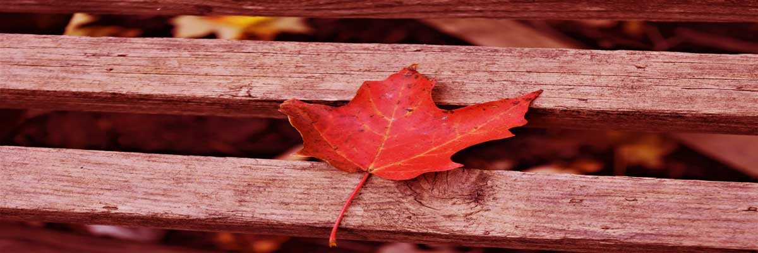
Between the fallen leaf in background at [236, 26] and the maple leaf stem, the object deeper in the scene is the fallen leaf in background.
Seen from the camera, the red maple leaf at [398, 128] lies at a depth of 12 inches.
